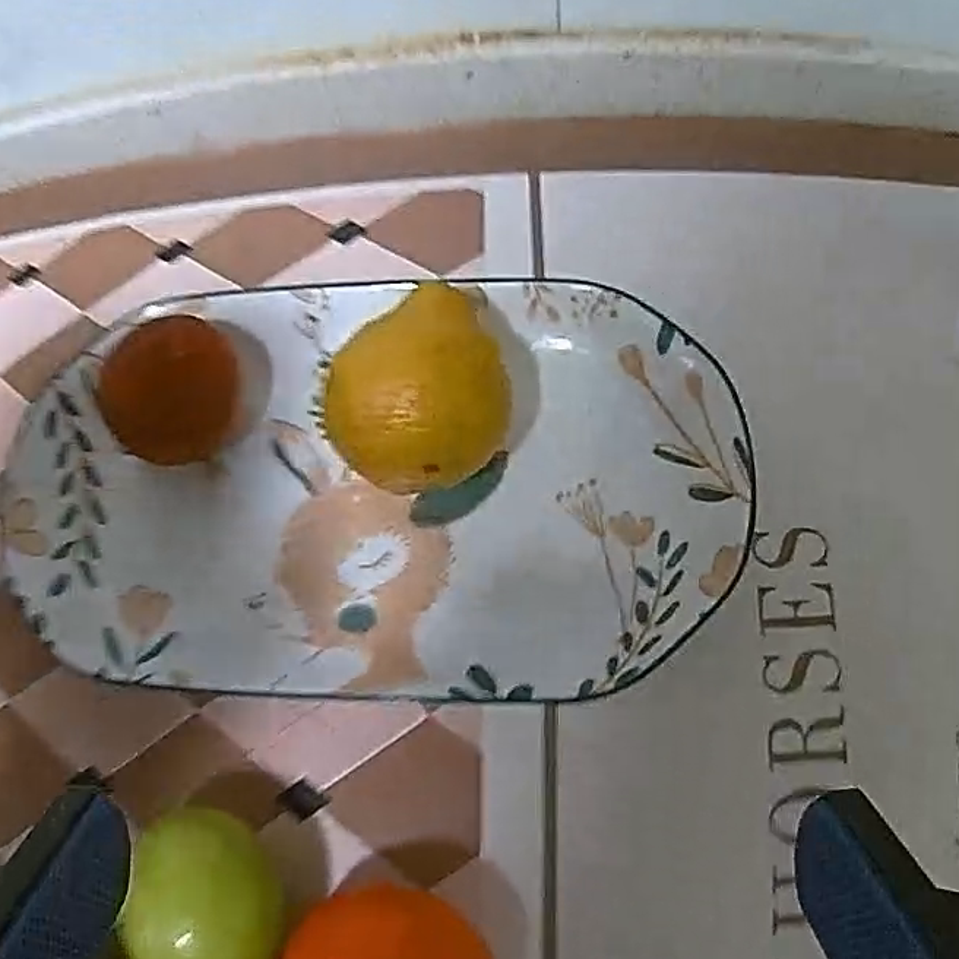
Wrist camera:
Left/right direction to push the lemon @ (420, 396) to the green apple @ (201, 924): left.
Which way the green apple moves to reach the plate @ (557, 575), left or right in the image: right.
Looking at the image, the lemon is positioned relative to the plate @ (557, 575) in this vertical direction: up.
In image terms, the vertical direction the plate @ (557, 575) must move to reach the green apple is down.
